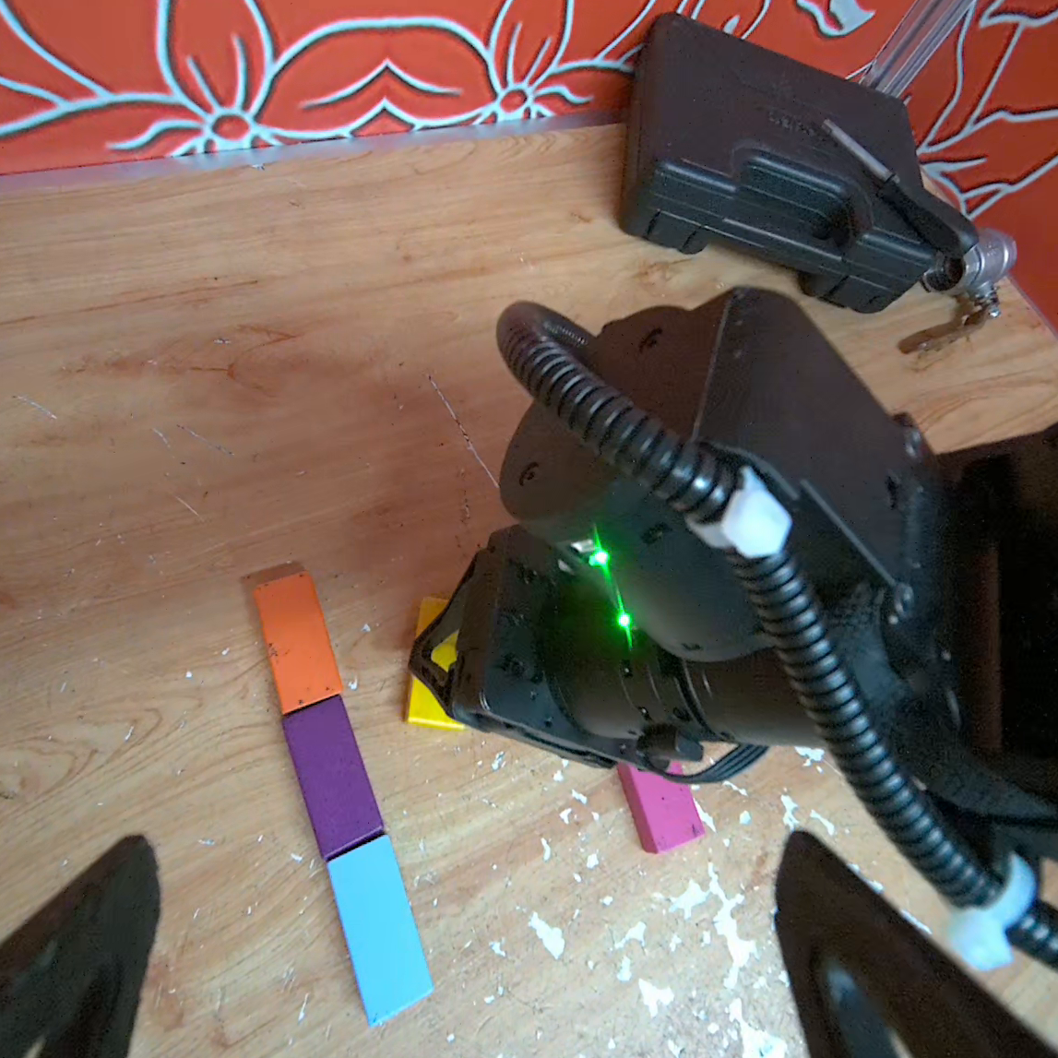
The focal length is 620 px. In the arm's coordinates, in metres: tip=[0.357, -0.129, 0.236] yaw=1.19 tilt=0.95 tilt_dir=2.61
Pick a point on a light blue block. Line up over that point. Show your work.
Light blue block: at (381, 927)
Going straight down, the gripper lands at: (374, 855)
Offset right in the picture ~ 0.005 m
Offset up in the picture ~ -0.026 m
Picture right, in the arm's axes = (cos(yaw), sin(yaw)) = (cos(1.19), sin(1.19)) = (0.372, 0.928)
Picture up, in the arm's axes = (-sin(yaw), cos(yaw)) = (-0.928, 0.372)
Move = offset right * picture right + offset up * picture up = 0.005 * (0.372, 0.928) + (-0.026) * (-0.928, 0.372) = (0.026, -0.005) m
Target = tip + move = (0.357, -0.129) + (0.026, -0.005) = (0.383, -0.134) m
Distance to move = sqrt(0.026**2 + (-0.005)**2) = 0.026 m
Lined up already (within 0.02 m)? 0.026 >= 0.02, so no
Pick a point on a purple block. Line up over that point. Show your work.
Purple block: at (333, 779)
Going straight down, the gripper lands at: (374, 855)
Offset right in the picture ~ -0.020 m
Offset up in the picture ~ 0.029 m
Picture right, in the arm's axes = (cos(yaw), sin(yaw)) = (cos(1.19), sin(1.19)) = (0.372, 0.928)
Picture up, in the arm's axes = (-sin(yaw), cos(yaw)) = (-0.928, 0.372)
Move = offset right * picture right + offset up * picture up = -0.020 * (0.372, 0.928) + 0.029 * (-0.928, 0.372) = (-0.034, -0.008) m
Target = tip + move = (0.357, -0.129) + (-0.034, -0.008) = (0.323, -0.137) m
Distance to move = sqrt((-0.034)**2 + (-0.008)**2) = 0.035 m
Lined up already (within 0.02 m)? 0.035 >= 0.02, so no
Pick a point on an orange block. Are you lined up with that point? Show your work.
Orange block: at (298, 650)
Going straight down, the gripper lands at: (374, 855)
Offset right in the picture ~ -0.042 m
Offset up in the picture ~ 0.082 m
Picture right, in the arm's axes = (cos(yaw), sin(yaw)) = (cos(1.19), sin(1.19)) = (0.372, 0.928)
Picture up, in the arm's axes = (-sin(yaw), cos(yaw)) = (-0.928, 0.372)
Move = offset right * picture right + offset up * picture up = -0.042 * (0.372, 0.928) + 0.082 * (-0.928, 0.372) = (-0.092, -0.008) m
Target = tip + move = (0.357, -0.129) + (-0.092, -0.008) = (0.265, -0.137) m
Distance to move = sqrt((-0.092)**2 + (-0.008)**2) = 0.092 m
Lined up (within 0.02 m)? 0.092 >= 0.02, so no
